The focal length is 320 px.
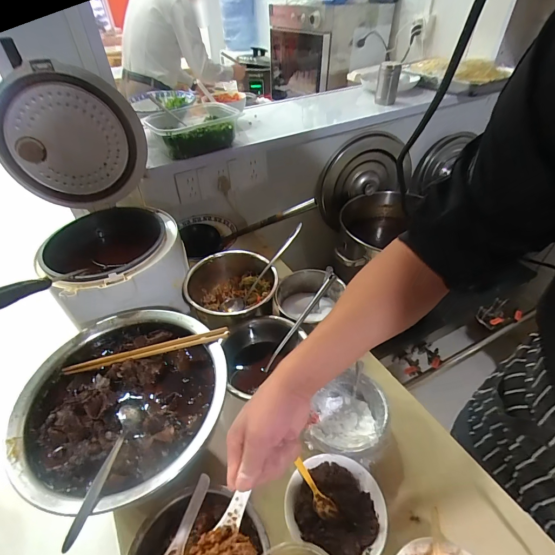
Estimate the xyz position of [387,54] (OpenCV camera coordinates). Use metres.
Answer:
(0.588, -1.196, 1.762)

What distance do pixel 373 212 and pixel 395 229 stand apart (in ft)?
0.367

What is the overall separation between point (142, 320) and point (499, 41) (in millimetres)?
1601

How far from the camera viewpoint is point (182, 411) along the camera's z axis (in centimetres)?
45.9

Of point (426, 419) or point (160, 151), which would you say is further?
point (160, 151)

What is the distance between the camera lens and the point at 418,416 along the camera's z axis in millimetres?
562

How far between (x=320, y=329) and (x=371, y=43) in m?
1.990

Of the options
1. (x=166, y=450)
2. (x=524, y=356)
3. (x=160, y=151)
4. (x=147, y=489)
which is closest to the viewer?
(x=147, y=489)

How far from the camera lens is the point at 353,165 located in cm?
111.3

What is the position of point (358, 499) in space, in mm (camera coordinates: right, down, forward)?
(112, 309, 449)

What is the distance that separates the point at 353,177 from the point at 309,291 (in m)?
0.574

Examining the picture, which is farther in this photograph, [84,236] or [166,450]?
[84,236]

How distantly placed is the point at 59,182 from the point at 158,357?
43.0cm

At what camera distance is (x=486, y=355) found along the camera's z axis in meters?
1.160

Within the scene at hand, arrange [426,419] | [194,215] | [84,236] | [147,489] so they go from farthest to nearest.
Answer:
[194,215]
[84,236]
[426,419]
[147,489]

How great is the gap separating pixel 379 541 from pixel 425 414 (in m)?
0.225

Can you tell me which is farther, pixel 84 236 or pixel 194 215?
pixel 194 215

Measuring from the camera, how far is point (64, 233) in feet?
2.184

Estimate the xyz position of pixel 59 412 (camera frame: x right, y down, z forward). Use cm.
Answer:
(-30.3, 18.6, 44.1)

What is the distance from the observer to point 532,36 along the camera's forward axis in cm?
124.1

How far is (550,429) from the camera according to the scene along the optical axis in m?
0.388

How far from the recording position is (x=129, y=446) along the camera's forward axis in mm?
422

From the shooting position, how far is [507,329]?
1.231m
